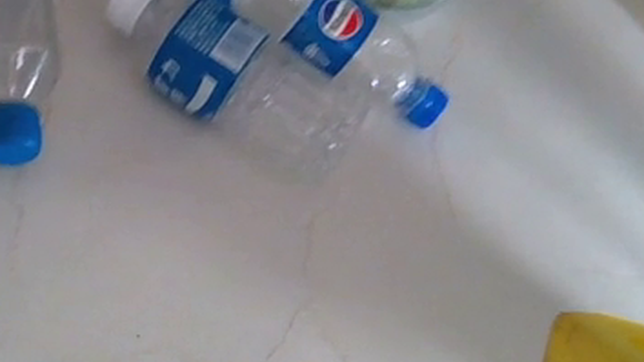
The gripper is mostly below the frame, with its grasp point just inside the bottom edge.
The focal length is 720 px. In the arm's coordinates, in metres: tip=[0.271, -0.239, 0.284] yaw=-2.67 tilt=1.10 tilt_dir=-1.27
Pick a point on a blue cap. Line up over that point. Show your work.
Blue cap: at (10, 124)
Spot straight below the gripper: below the image
Error right in the image ≈ -0.046 m
Error up in the image ≈ 0.166 m
Image right, in the arm's axes = (cos(yaw), sin(yaw)) = (cos(-2.67), sin(-2.67)) = (-0.891, -0.454)
Image up, in the arm's axes = (-sin(yaw), cos(yaw)) = (0.454, -0.891)
Move = error right · image right + error up · image up = -0.046 · (-0.891, -0.454) + 0.166 · (0.454, -0.891) = (0.116, -0.127) m
New position = tip + move = (0.271, -0.239) + (0.116, -0.127) = (0.387, -0.366) m
Distance to move = √(0.116² + (-0.127)²) = 0.172 m
Lined up before the move (within 0.02 m)? 0.172 ≥ 0.02, so no
